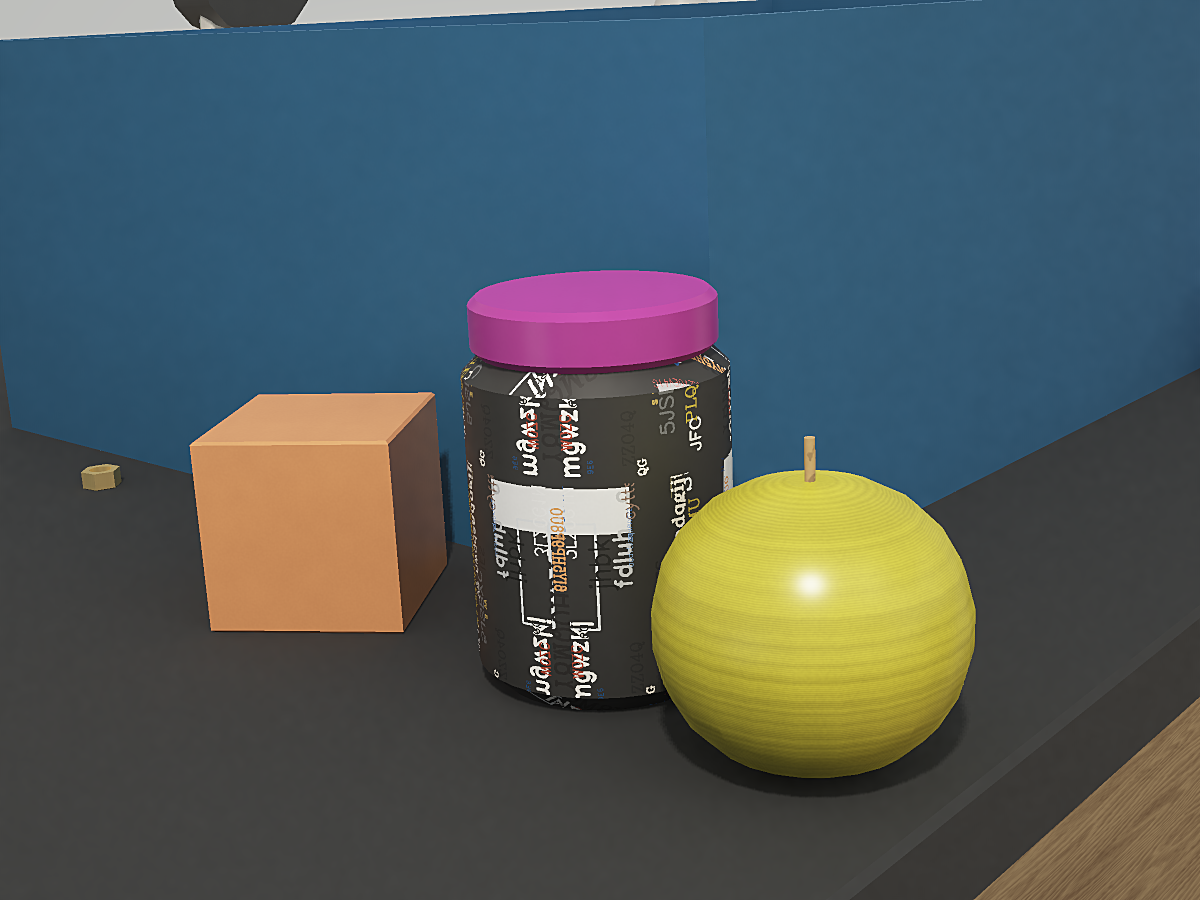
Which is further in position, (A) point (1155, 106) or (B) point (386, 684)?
(A) point (1155, 106)

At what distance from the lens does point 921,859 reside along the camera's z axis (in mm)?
350

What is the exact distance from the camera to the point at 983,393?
0.586 m

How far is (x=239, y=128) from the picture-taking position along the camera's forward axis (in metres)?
0.574

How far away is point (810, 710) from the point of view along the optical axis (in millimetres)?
342

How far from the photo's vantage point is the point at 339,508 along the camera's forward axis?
0.463m

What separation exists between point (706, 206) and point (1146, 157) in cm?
29.8

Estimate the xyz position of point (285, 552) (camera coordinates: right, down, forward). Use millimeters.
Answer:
(-91, 30, 468)

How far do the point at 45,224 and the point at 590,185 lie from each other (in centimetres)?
30.6

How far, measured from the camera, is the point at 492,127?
0.493m

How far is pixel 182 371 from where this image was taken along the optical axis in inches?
24.93

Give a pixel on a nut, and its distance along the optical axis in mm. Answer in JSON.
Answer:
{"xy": [101, 477], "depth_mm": 628}

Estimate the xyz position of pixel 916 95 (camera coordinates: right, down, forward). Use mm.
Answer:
(102, -114, 521)

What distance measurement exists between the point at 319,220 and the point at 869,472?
0.206 m

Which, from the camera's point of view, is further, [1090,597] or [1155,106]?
[1155,106]

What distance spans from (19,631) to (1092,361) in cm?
42.0

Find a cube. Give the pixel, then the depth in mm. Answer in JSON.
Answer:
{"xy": [321, 512], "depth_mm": 464}

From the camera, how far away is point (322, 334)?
0.570 meters

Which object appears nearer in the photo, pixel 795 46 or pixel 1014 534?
pixel 795 46
